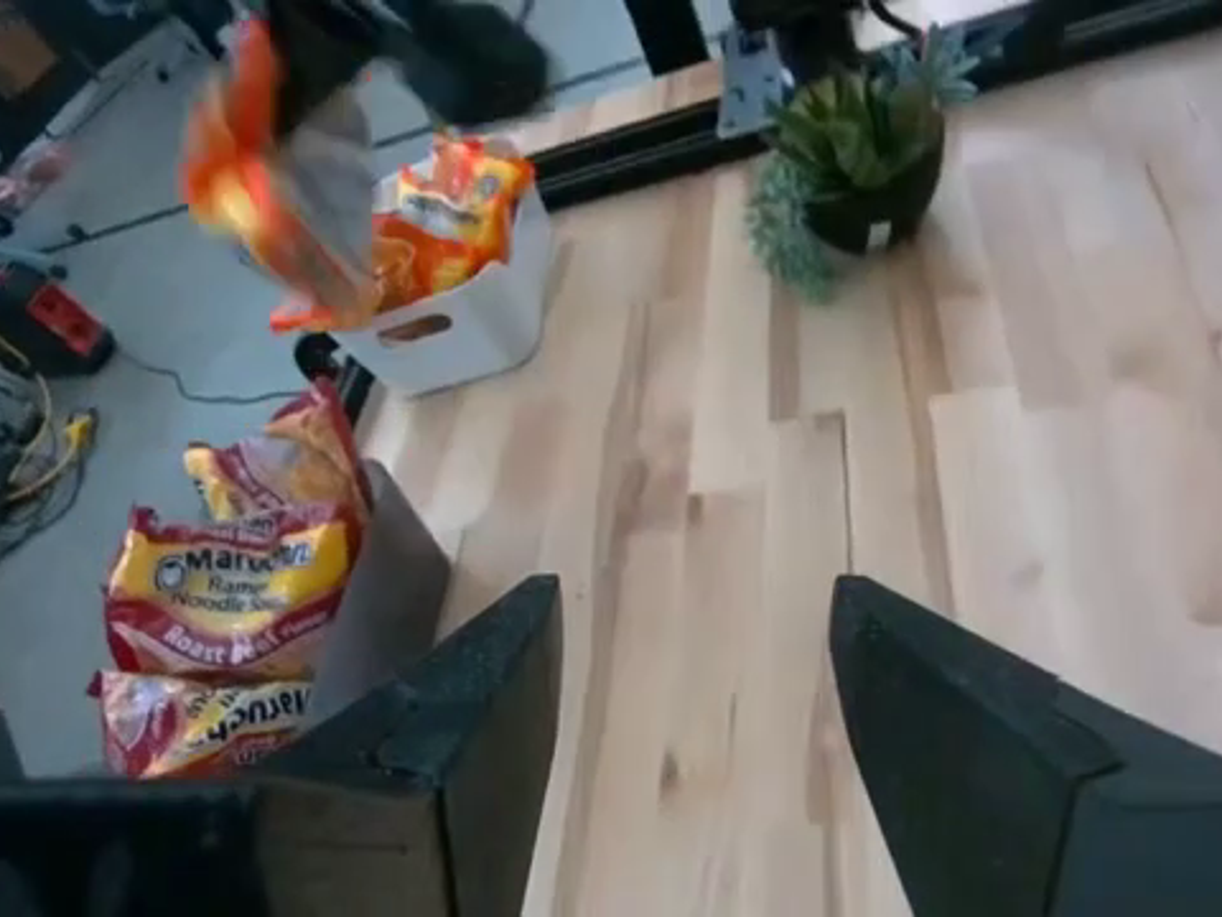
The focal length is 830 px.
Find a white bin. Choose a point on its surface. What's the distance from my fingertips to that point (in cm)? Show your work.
Where the fingertips would meet: pixel (699, 610), depth ≈ 11.0 cm
White bin: pixel (490, 309), depth ≈ 55.2 cm
Forward = object depth - fingertip depth = 55.2 - 11.0 = 44.2 cm
Right of the fingertips ≈ -9.9 cm
Down from the fingertips ≈ -12.4 cm
Distance = √(forward² + right² + down²) = √(44.2² + (-9.9)² + (-12.4)²) = 47.0 cm
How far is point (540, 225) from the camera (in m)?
0.647
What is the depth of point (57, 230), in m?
3.914
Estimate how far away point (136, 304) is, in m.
3.105
